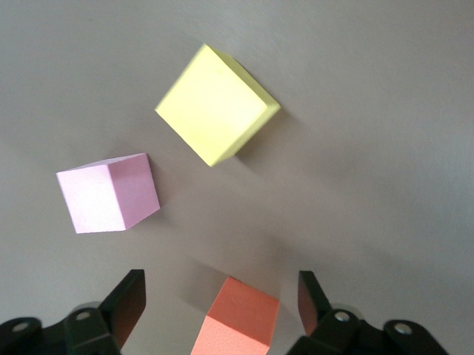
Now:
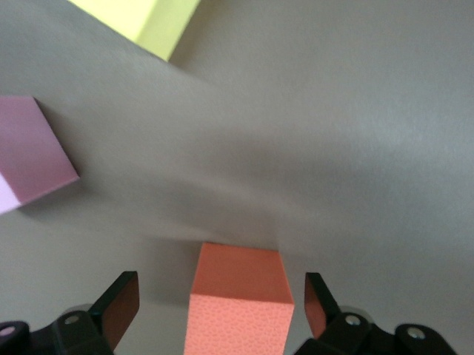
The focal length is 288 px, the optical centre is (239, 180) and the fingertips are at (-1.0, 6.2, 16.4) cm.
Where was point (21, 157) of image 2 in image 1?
[132, 198]
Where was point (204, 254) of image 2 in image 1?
[225, 286]
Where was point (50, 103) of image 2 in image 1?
[156, 159]
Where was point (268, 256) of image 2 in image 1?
[269, 302]
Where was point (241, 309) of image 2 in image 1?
[234, 336]
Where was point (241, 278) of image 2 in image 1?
[242, 314]
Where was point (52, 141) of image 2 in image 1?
[150, 184]
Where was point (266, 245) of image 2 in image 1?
[272, 294]
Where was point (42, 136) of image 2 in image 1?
[146, 181]
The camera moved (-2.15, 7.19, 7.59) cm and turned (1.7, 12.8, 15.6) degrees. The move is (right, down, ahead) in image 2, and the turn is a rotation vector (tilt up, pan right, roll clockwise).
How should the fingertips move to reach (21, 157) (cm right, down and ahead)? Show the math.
Same point in image 1: (132, 198)
Lens distortion: small
Corrected for the turn = (132, 198) rotated by (-1.7, -12.8, -15.6) degrees = (63, 250)
Disparity in y = 250 − 157 = 93 px
Pixels from centre = 250 − 180 = 70 px
Depth = (focal length × move down − pixels from centre × move ahead) / disparity = (288 × 7.19 − 70 × 7.59) / 93 = (2070.72 − 531.3) / 93 = 1539.42 / 93 = 16.6 cm
Right of the camera = (x − centre x) × depth / focal length = (21 − 239) × 16.6 / 288 = -12.6 cm
Down from the camera = (y − centre y) × depth / focal length = (157 − 180) × 16.6 / 288 = -1.3 cm
From the fingertips = (right, down, depth) − fingertips = (-12.6, -1.3, 16.6) − (-1.0, 6.2, 16.4) = (-11.6, -7.5, 0.2) cm
Between the fingers? no
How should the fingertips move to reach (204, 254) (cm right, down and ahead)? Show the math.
Same point in image 1: (225, 286)
Lens distortion: small
Corrected for the turn = (225, 286) rotated by (-1.7, -12.8, -15.6) degrees = (191, 307)
Disparity in y = 307 − 254 = 53 px
Pixels from centre = 307 − 180 = 127 px
Depth = (focal length × move down − pixels from centre × move ahead) / disparity = (288 × 7.19 − 127 × 7.59) / 53 = (2070.72 − 963.93) / 53 = 1106.79 / 53 = 20.9 cm
Right of the camera = (x − centre x) × depth / focal length = (204 − 239) × 20.9 / 288 = -2.5 cm
Down from the camera = (y − centre y) × depth / focal length = (254 − 180) × 20.9 / 288 = 5.4 cm
From the fingertips = (right, down, depth) − fingertips = (-2.5, 5.4, 20.9) − (-1.0, 6.2, 16.4) = (-1.5, -0.8, 4.5) cm
Between the fingers? no
